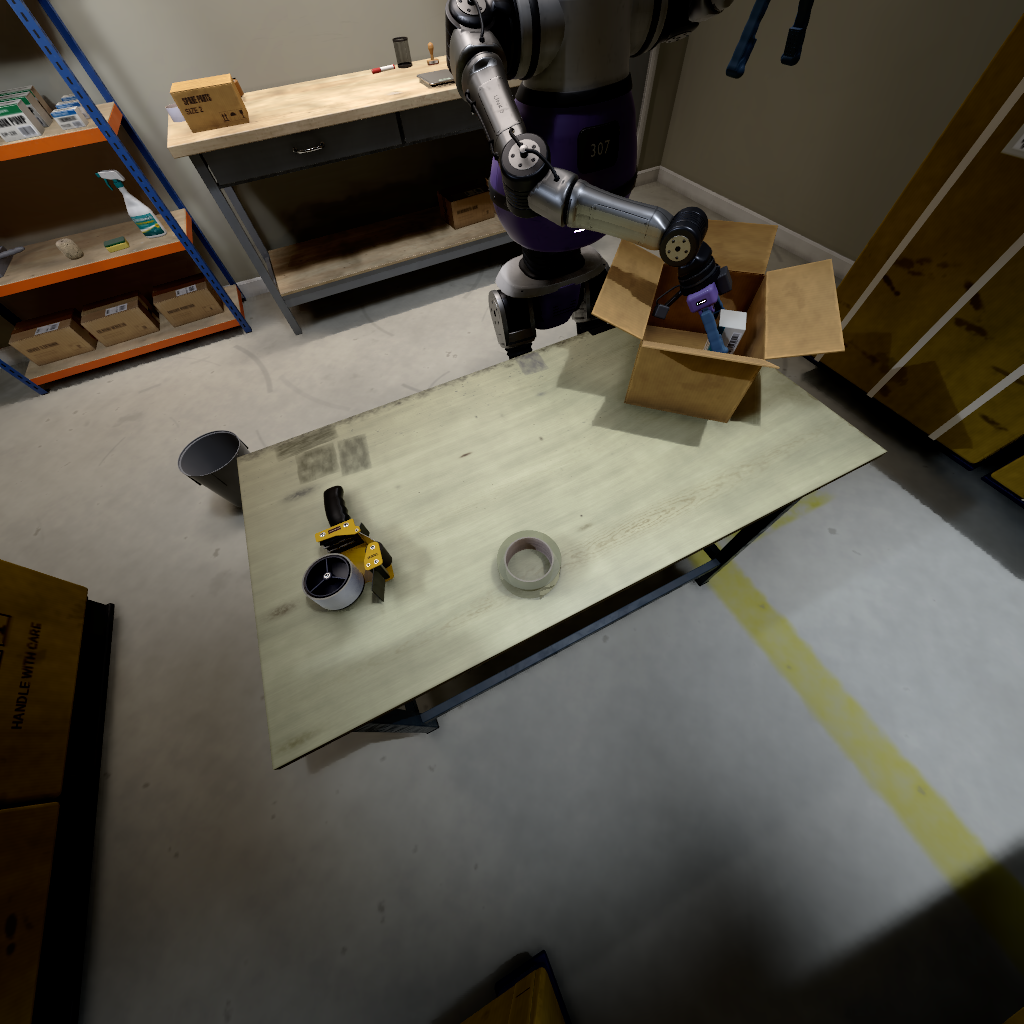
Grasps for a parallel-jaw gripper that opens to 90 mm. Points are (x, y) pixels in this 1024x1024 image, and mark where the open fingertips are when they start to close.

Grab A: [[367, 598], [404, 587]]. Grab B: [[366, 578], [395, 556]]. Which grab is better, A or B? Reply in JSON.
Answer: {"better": "B", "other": "off_balance"}

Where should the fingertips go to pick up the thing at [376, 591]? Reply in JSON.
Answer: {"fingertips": [[364, 572], [395, 558]]}

